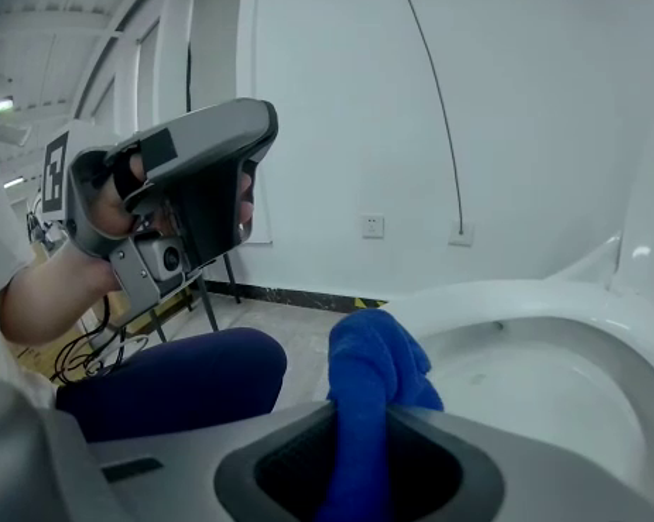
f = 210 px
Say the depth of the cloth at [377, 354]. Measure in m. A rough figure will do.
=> The depth is 0.10 metres.
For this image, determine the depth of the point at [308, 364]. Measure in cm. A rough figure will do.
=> Approximately 69 centimetres.
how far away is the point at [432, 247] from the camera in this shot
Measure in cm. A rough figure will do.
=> Estimated at 76 centimetres.
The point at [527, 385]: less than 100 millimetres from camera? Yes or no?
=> No.
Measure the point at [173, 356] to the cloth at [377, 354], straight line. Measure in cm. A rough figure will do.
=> Close to 30 centimetres.
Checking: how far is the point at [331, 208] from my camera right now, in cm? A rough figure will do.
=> Close to 91 centimetres.
